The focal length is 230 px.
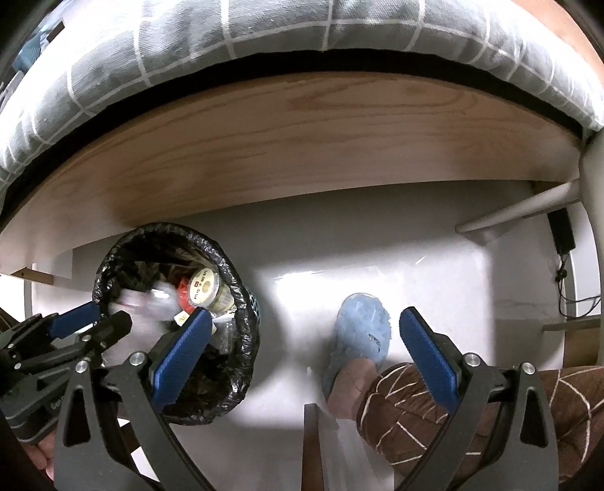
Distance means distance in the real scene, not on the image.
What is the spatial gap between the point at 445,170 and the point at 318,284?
1.118 ft

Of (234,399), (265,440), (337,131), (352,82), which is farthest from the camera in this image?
(265,440)

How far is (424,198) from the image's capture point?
0.546 metres

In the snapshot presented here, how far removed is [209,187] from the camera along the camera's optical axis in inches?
8.90

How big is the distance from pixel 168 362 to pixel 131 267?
0.330 meters

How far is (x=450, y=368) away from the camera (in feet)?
0.201

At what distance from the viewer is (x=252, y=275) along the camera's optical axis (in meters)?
0.501

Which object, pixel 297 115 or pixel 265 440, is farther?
pixel 265 440

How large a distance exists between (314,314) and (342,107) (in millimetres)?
419

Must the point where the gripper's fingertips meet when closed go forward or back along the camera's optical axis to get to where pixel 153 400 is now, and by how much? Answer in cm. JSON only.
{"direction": "back", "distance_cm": 7.9}

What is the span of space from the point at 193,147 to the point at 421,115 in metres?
0.193

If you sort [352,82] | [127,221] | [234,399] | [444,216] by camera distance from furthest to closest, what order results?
[444,216] > [127,221] > [234,399] > [352,82]

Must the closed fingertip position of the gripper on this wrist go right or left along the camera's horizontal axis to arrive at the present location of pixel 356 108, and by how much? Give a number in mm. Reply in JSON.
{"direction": "right", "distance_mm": 36}

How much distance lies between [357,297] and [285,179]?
313 mm

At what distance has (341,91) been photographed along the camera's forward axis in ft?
0.436

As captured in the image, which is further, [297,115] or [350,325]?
[350,325]

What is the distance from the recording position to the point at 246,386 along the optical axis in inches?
8.77

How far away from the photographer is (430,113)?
15.6cm

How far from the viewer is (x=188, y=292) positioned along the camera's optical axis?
416 millimetres

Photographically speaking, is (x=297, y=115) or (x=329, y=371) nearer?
(x=297, y=115)

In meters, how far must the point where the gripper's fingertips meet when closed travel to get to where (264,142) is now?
0.135

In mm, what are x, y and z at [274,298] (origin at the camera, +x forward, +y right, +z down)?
(491, -73, 113)

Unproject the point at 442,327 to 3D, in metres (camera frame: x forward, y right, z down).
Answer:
(0.475, 0.330, 0.198)

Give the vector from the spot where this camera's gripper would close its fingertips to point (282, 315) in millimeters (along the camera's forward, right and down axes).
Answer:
(355, -56, 112)

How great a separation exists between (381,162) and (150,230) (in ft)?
0.998

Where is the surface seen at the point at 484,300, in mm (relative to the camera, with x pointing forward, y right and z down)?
(487, 482, 147)

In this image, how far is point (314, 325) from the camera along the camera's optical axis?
481mm
